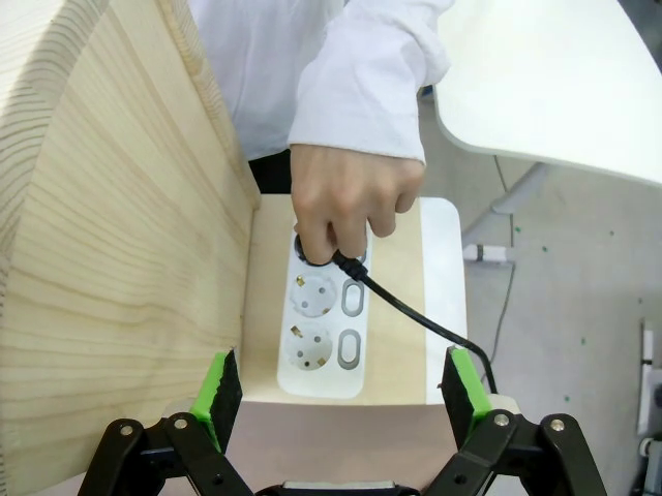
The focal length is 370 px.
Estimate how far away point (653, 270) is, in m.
1.32
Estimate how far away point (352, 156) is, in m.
0.22
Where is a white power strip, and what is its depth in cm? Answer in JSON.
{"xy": [325, 312], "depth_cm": 29.7}
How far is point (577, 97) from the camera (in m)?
0.49
